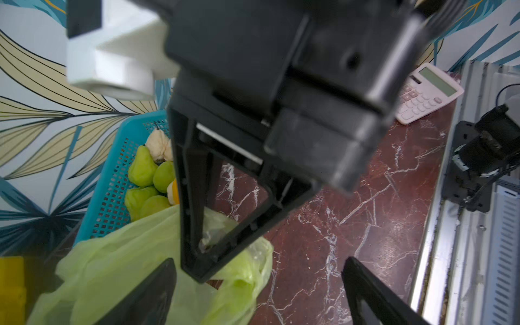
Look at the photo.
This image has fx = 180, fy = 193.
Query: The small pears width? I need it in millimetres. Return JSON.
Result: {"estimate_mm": 55}
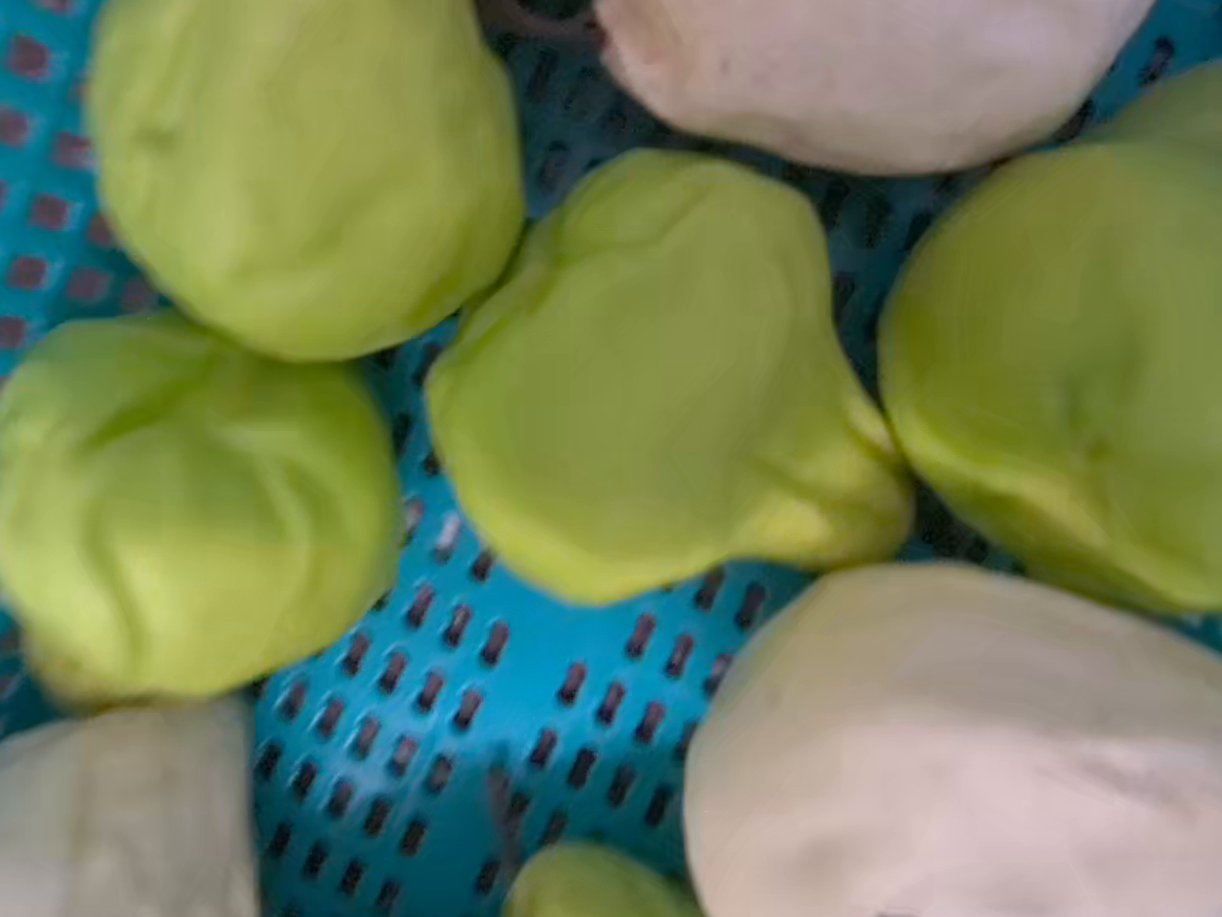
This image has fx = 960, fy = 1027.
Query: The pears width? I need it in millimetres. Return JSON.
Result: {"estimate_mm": 66}
